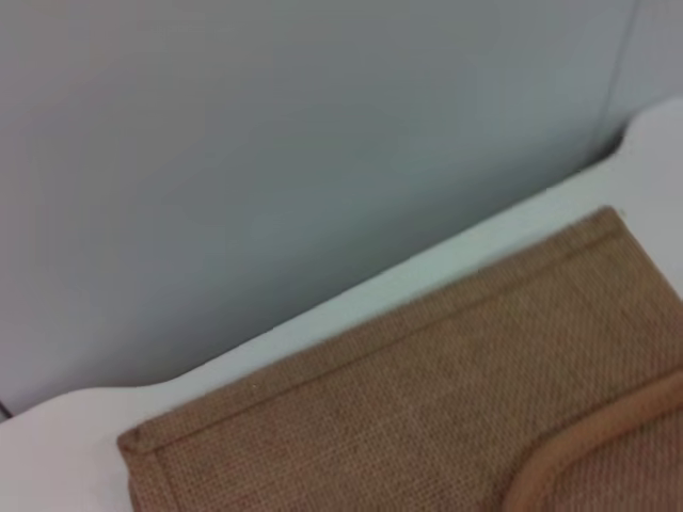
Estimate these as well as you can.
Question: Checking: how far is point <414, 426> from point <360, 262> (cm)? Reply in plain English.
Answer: The distance of point <414, 426> from point <360, 262> is about 13.0 cm.

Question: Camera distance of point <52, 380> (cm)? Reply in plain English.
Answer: The distance between the lens and point <52, 380> is 34.0 cm.

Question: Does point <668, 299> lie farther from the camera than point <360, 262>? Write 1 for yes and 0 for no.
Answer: 0

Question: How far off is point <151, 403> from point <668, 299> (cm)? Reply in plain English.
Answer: The real-world distance between point <668, 299> and point <151, 403> is approximately 25.2 cm.

